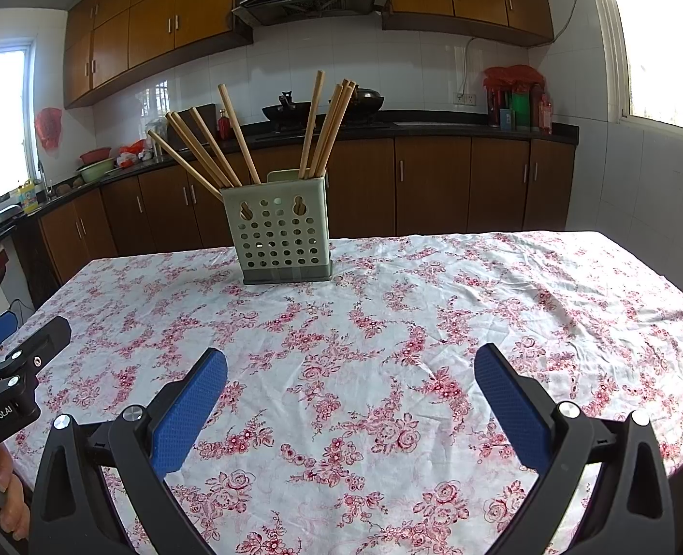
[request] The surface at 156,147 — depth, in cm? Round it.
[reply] 175 centimetres
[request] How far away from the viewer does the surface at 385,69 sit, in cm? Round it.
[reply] 159 centimetres
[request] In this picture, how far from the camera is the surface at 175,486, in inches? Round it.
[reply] 6 inches
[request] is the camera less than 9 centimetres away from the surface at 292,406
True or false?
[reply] false
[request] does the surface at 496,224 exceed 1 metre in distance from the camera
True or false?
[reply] true
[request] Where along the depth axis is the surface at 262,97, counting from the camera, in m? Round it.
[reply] 1.70 metres
